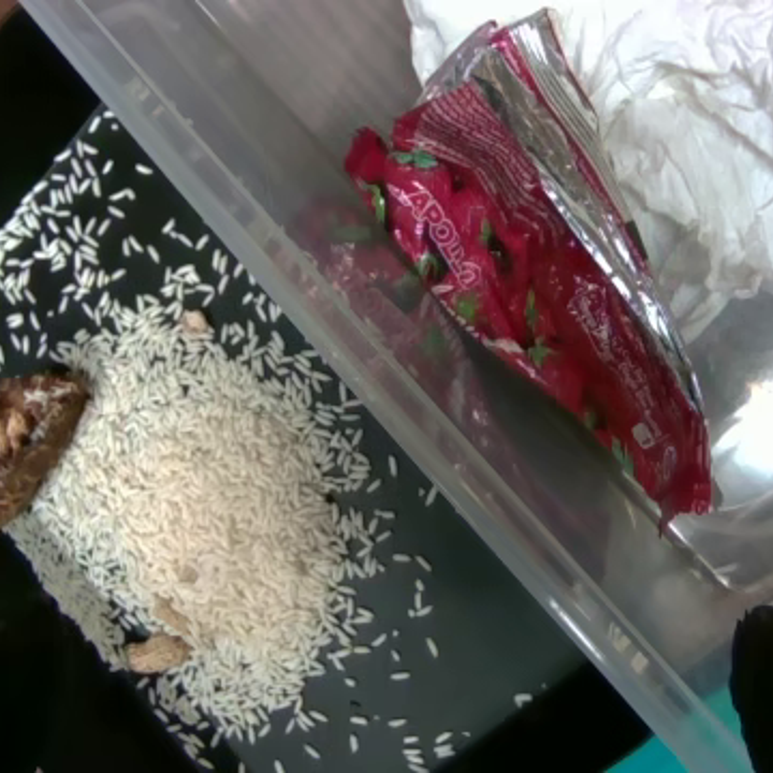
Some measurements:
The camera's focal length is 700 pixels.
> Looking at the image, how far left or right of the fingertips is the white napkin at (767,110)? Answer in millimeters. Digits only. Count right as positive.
+86
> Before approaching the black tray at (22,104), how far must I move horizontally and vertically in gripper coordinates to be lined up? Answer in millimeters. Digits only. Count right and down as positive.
-125, -56
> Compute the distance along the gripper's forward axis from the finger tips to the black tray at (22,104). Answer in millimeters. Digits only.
173
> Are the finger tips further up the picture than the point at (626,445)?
no
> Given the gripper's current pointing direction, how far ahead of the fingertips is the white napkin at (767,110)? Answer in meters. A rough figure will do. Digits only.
0.11
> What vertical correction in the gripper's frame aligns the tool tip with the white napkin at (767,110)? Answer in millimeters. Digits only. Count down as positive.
-59
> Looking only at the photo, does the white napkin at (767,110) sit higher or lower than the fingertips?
higher
